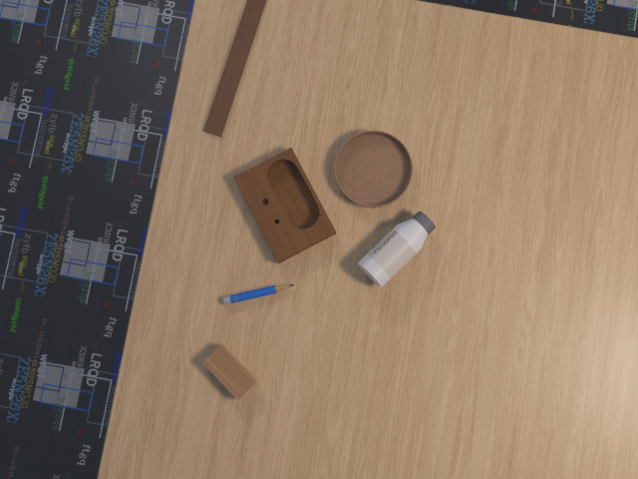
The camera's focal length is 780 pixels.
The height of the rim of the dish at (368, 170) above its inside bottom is 1.3 cm.
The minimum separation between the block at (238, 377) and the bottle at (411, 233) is 19.2 cm.
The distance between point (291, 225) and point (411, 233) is 15.0 cm.
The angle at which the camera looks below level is 83 degrees.
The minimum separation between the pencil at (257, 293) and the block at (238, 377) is 4.9 cm.
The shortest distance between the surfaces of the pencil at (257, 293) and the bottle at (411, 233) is 8.4 cm.
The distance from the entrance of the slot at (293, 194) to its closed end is 1.7 cm.
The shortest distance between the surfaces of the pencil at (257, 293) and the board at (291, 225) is 2.7 cm.
